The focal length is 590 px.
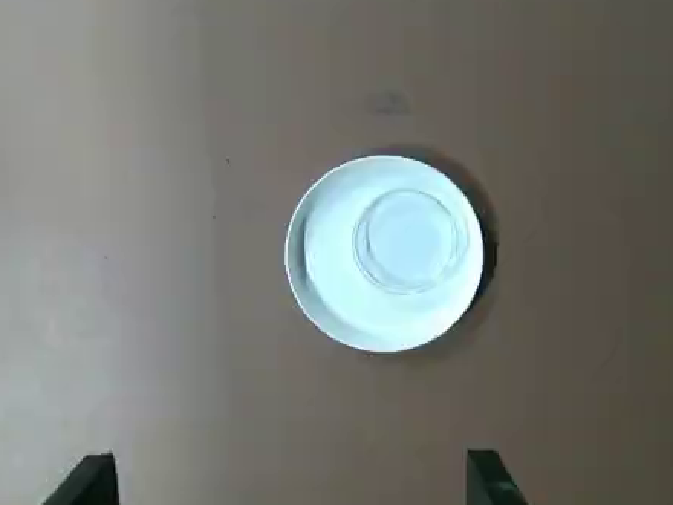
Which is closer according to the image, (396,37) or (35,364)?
(396,37)

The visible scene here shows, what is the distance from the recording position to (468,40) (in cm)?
55.0

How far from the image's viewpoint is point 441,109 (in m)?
0.558

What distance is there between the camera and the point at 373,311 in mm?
577

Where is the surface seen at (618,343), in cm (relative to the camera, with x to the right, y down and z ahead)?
(27.2, 8.8, 57.2)

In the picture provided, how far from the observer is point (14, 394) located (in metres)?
0.603

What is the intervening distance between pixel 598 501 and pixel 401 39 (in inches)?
19.31

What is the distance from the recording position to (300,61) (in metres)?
0.558

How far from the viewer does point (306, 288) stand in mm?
575

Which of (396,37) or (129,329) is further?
(129,329)

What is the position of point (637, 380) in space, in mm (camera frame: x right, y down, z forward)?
(291, 124, 575)

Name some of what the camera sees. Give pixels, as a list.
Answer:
- small clear petri dish (407, 241)

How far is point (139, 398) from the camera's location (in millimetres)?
598

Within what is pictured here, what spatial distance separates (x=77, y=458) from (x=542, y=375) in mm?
479

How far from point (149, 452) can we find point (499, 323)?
0.376 metres

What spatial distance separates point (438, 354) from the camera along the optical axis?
1.909 ft

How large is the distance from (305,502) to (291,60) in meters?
0.439
